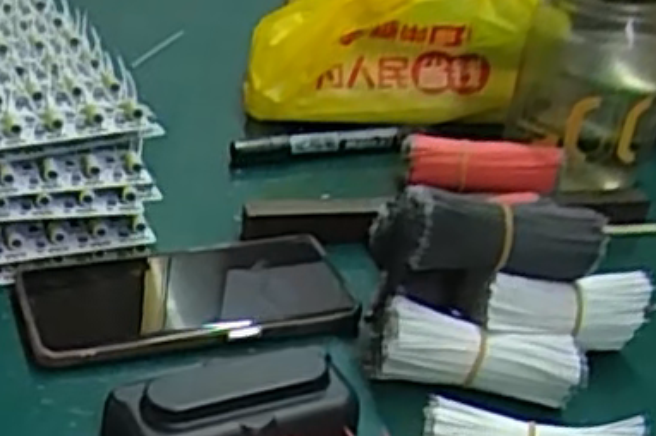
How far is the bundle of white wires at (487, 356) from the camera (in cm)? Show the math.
Edges: (362, 334), (587, 371)
Actual size ~ 10.4 cm
Size in pixels = sqrt((587 - 362)**2 + (371 - 334)**2) = 228 px
Focal length ~ 1020 px
Depth = focal length * actual size / size in pixels = 1020 * 10.4 / 228 = 46.5 cm
